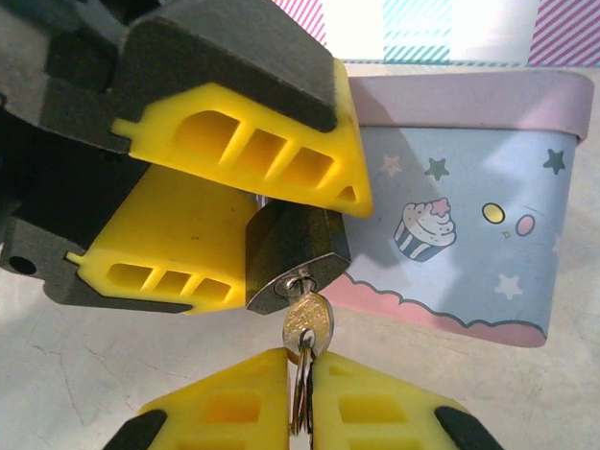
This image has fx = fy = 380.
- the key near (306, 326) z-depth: 9 centimetres
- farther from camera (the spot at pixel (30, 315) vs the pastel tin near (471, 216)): the spot at pixel (30, 315)
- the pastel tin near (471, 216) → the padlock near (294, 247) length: 5 centimetres
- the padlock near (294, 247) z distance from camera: 9 centimetres
